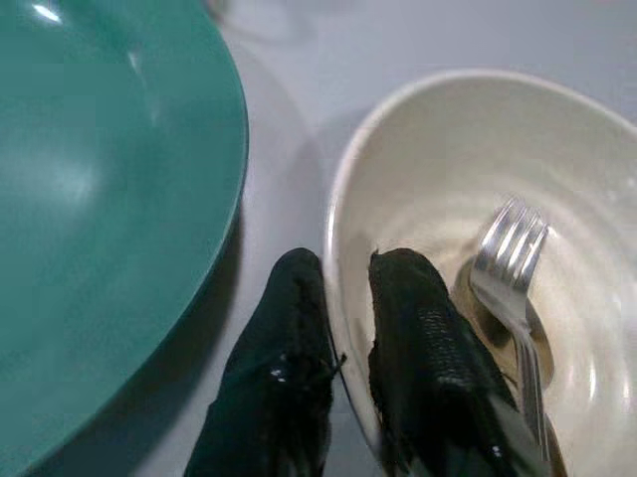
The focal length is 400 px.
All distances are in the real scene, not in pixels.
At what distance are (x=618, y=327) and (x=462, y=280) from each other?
59mm

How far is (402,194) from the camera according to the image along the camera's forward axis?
0.142 metres

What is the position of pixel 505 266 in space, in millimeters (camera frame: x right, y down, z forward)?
(71, 13, 152)

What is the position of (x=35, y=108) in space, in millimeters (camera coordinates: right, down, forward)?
(-93, -41, 132)

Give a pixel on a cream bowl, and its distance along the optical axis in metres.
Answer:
[448, 198], 0.154 metres

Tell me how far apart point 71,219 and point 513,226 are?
0.505ft

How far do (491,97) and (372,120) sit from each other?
0.055 metres

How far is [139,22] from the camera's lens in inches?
5.45

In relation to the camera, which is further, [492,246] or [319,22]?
[319,22]

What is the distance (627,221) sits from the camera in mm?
150

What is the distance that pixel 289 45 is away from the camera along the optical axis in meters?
0.195

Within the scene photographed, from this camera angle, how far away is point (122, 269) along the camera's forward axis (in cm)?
10.6

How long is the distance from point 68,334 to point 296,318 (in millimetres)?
61

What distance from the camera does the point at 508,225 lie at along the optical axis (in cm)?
15.7

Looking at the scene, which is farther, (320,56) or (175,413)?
(320,56)

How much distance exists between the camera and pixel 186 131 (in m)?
0.125

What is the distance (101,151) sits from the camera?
129 mm

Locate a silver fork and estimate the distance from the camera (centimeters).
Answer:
[512,288], 14.9 centimeters
